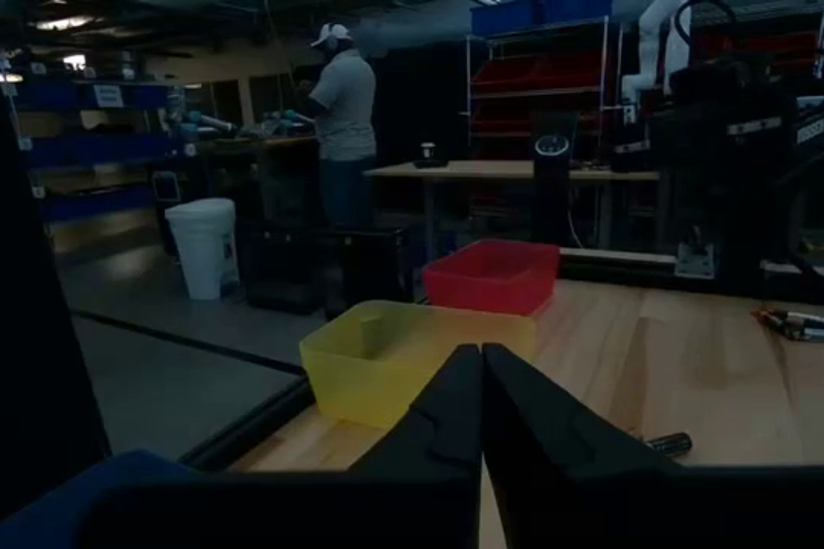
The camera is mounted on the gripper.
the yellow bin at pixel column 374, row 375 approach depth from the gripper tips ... 24.7 cm
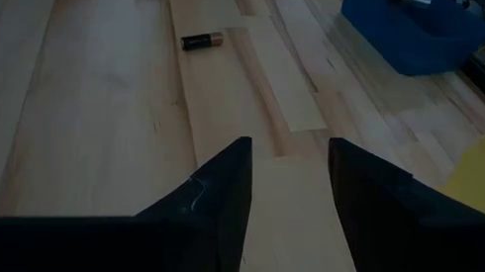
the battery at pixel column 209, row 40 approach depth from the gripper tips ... 27.3 cm
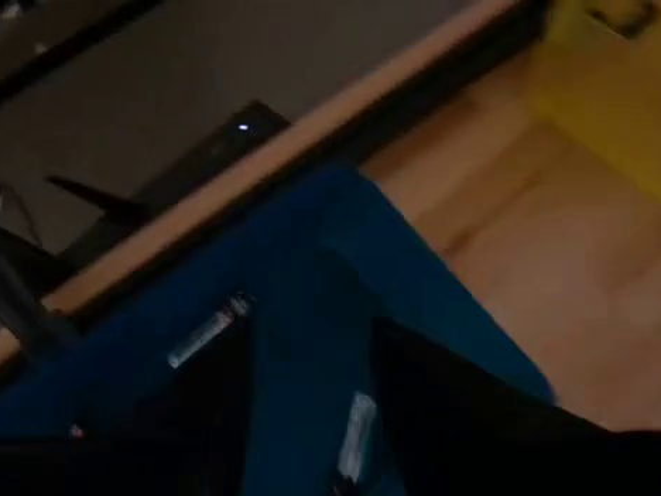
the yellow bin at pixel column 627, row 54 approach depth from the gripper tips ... 11.6 cm
